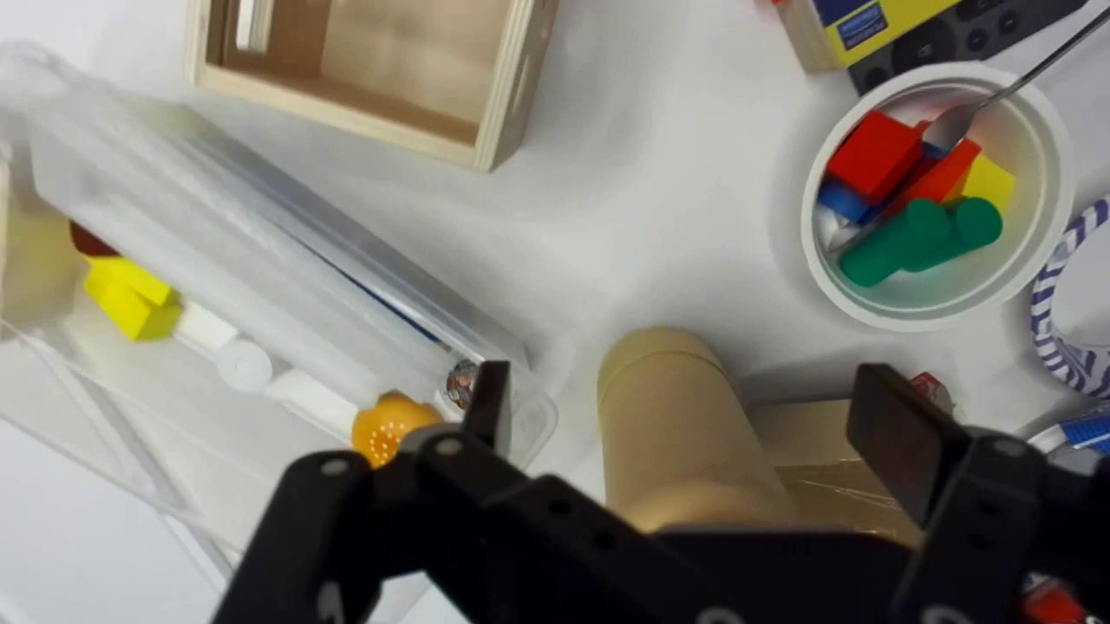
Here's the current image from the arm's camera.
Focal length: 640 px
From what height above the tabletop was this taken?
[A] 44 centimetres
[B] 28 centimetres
A

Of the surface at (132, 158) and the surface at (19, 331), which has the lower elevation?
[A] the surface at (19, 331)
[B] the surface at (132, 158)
A

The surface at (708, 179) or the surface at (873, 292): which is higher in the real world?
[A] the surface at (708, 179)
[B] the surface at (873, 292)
B

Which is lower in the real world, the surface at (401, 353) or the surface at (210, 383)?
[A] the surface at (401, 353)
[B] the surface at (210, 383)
B

